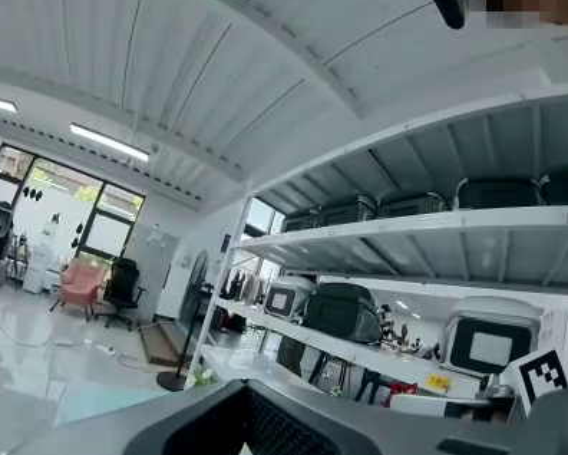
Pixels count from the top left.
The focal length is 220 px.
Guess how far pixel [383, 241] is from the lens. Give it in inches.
34.2 inches.
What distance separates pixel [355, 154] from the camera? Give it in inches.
41.8 inches.
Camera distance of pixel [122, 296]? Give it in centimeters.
282.1 centimeters.
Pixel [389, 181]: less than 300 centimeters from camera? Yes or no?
Yes.
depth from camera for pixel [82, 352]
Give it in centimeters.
137.0 centimeters.
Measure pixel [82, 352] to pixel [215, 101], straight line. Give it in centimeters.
301.6 centimeters.
